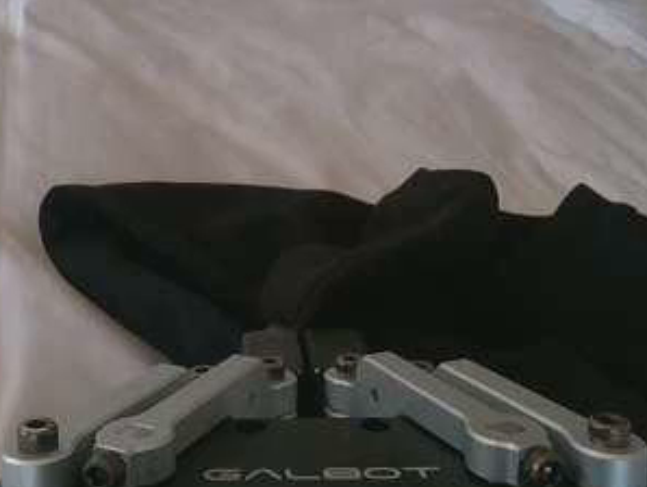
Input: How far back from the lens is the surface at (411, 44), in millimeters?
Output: approximately 760mm
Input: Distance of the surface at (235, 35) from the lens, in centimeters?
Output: approximately 61cm
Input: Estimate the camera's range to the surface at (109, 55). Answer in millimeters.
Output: approximately 485mm
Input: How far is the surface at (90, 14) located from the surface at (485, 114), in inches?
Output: approximately 12in
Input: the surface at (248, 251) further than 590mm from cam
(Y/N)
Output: N
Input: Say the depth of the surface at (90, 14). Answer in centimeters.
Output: approximately 52cm
